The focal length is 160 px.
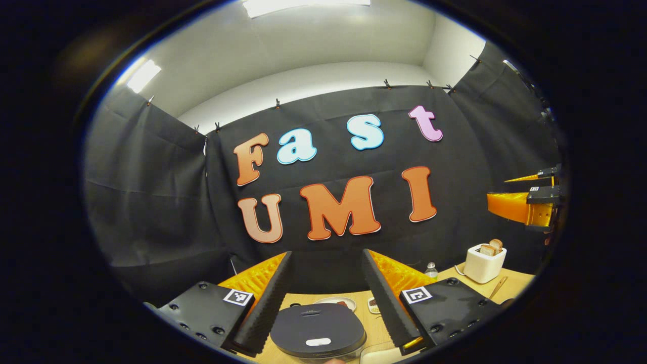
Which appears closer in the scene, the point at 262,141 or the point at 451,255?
the point at 451,255

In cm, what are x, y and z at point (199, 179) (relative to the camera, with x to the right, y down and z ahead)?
(-90.3, -3.4, 90.9)

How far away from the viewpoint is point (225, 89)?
1.595 m

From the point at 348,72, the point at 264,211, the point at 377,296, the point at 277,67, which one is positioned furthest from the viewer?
the point at 277,67

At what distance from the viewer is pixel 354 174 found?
775 millimetres

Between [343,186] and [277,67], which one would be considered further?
[277,67]

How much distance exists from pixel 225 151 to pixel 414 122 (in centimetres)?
131.0

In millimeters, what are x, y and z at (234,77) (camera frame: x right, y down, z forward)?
(-1216, -1625, 1453)

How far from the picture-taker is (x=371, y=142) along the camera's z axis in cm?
78.8

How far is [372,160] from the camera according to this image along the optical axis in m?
0.763

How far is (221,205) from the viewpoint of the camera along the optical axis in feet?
3.158

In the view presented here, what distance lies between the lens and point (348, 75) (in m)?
1.301

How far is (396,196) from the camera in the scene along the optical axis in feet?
2.259

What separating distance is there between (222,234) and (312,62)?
2.329m

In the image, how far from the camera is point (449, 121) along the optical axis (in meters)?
0.665

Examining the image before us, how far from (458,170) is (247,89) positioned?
2117 mm

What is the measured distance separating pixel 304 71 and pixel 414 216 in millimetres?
1909

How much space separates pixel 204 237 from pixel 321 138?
1025 mm

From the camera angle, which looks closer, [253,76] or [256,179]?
[256,179]

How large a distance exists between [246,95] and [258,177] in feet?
4.167

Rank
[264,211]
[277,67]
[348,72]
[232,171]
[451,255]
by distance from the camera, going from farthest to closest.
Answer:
1. [277,67]
2. [348,72]
3. [232,171]
4. [264,211]
5. [451,255]

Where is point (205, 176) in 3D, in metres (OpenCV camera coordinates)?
(-0.906, -0.062, 0.985)

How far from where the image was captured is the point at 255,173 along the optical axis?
0.942 meters
